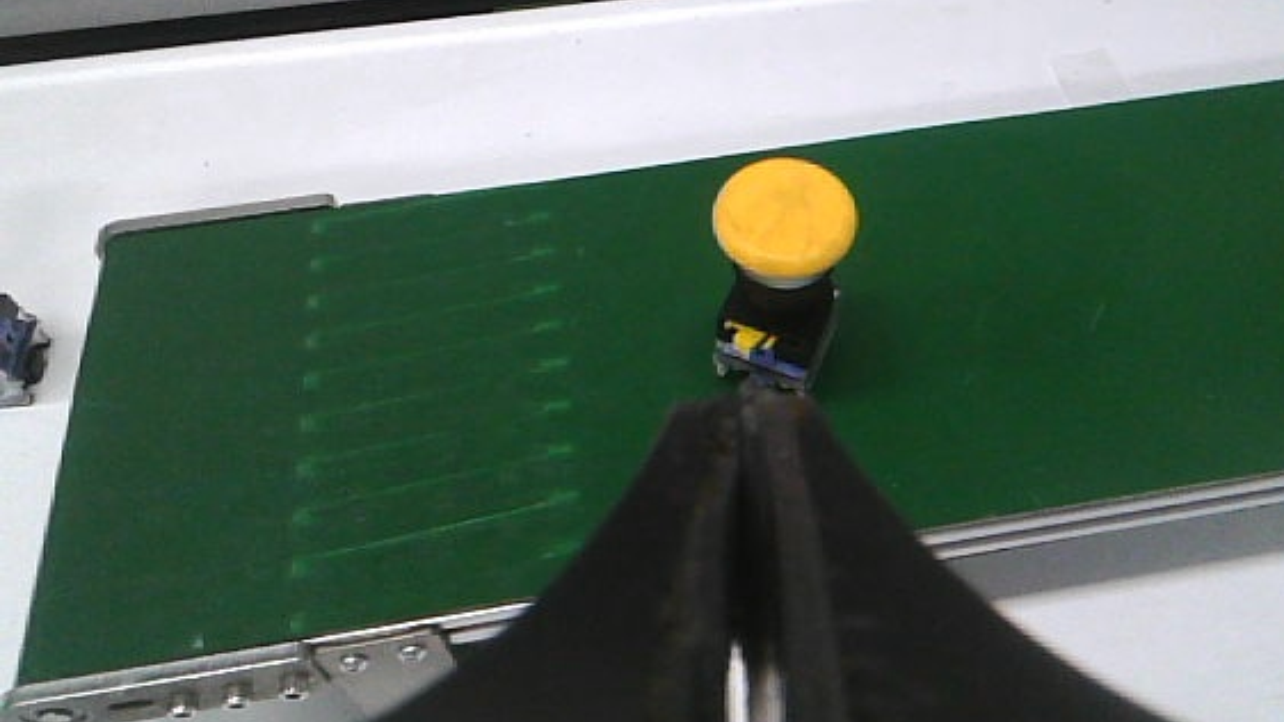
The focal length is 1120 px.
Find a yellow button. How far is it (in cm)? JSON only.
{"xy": [784, 215], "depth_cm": 29.9}
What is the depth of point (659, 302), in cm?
37.3
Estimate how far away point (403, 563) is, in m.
0.32
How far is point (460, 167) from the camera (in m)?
0.49
